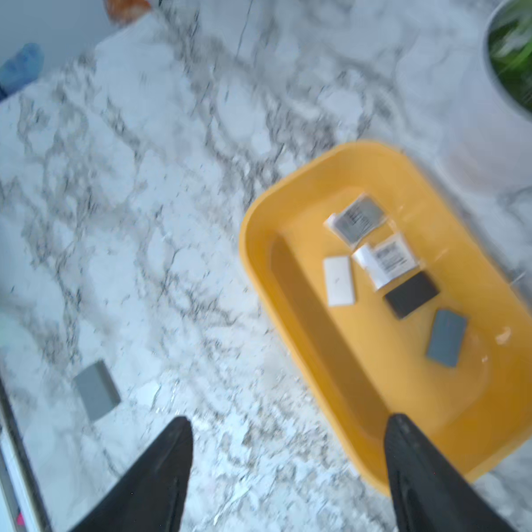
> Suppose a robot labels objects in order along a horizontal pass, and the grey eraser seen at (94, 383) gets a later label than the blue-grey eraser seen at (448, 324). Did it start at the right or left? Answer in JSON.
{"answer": "right"}
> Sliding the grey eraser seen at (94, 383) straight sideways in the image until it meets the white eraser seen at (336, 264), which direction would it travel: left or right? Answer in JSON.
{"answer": "right"}
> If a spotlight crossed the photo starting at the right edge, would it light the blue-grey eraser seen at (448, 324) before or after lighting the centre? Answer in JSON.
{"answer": "before"}
